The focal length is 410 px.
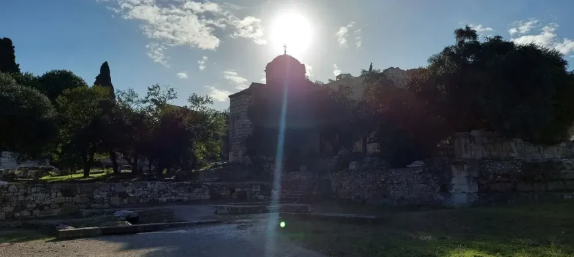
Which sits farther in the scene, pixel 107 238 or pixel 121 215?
pixel 121 215

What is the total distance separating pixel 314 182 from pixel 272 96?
12.3m

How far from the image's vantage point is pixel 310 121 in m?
31.7

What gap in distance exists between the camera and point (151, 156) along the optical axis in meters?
28.3

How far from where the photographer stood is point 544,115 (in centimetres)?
1644

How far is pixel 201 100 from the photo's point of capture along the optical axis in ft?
118

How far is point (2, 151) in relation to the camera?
30767 mm

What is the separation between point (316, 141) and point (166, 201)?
14.6 m

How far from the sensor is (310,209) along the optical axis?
1779 cm

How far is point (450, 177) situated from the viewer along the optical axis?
15984mm

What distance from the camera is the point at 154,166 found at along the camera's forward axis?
29976 millimetres

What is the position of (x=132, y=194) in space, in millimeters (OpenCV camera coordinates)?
(-7253, 3099, 19090)

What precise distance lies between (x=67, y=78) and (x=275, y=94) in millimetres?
31348

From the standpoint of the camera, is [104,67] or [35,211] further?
[104,67]

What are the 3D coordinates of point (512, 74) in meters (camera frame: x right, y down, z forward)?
(9.68, -2.32, 17.45)

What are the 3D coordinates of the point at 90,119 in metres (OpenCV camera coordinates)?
(-12.78, -0.56, 26.48)

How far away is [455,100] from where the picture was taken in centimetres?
1884

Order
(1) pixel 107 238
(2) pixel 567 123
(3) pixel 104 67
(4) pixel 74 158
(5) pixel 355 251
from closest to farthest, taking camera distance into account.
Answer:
(5) pixel 355 251 → (1) pixel 107 238 → (2) pixel 567 123 → (4) pixel 74 158 → (3) pixel 104 67

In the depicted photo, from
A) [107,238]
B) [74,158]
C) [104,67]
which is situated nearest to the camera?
[107,238]

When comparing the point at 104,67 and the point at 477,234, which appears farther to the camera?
the point at 104,67

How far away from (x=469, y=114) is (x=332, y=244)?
483 inches

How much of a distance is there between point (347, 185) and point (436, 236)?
1175cm

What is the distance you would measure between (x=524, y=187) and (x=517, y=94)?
4.38m
